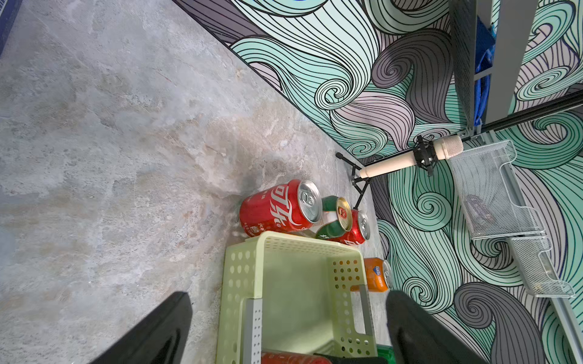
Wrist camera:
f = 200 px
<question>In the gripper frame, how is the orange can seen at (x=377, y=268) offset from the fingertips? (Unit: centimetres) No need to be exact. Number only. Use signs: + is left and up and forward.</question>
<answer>[-18, -24, 24]</answer>
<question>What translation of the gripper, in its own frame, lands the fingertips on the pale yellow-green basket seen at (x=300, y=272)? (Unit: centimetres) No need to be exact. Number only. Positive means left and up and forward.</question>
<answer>[-2, -22, 21]</answer>
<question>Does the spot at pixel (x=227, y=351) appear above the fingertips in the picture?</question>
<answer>no</answer>
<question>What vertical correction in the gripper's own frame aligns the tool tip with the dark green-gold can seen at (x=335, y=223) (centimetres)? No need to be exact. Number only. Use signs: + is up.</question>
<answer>-11</answer>
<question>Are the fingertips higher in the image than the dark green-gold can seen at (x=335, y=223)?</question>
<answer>no</answer>
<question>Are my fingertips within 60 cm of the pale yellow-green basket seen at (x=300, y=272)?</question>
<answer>yes</answer>
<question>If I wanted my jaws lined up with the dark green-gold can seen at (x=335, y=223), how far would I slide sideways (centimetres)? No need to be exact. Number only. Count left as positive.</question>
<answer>-7</answer>
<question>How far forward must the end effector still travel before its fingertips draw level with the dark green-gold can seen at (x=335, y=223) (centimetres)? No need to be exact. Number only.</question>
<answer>20</answer>
